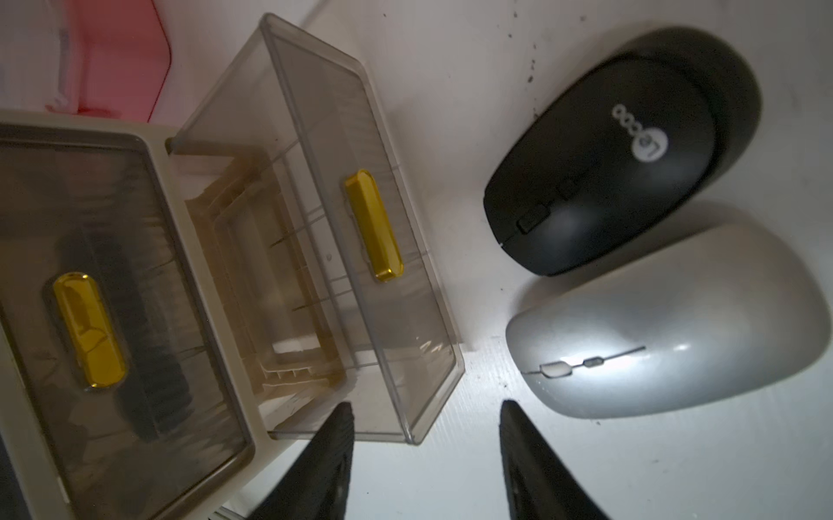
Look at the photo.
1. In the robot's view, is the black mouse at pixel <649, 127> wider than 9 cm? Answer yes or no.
No
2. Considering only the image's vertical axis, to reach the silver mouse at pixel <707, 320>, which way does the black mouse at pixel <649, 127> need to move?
Down
